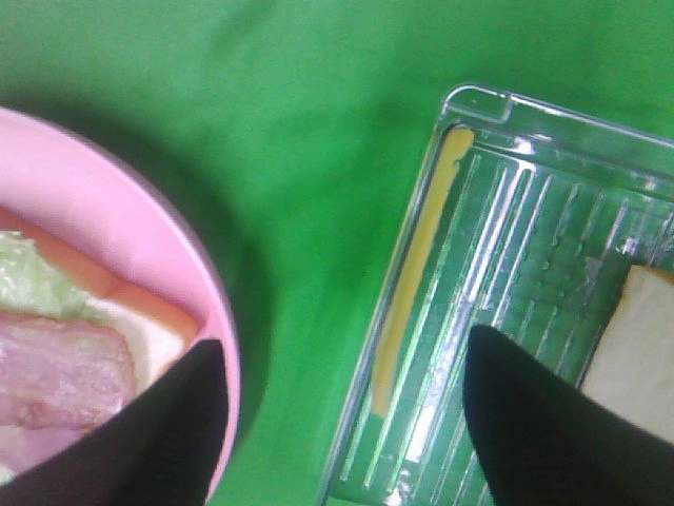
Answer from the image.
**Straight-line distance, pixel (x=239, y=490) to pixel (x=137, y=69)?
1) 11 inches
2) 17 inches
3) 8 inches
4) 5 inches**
3)

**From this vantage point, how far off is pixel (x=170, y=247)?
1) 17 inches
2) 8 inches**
2)

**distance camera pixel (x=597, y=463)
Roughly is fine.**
3 inches.

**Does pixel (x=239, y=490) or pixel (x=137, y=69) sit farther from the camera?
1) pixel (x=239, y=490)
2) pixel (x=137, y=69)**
1)

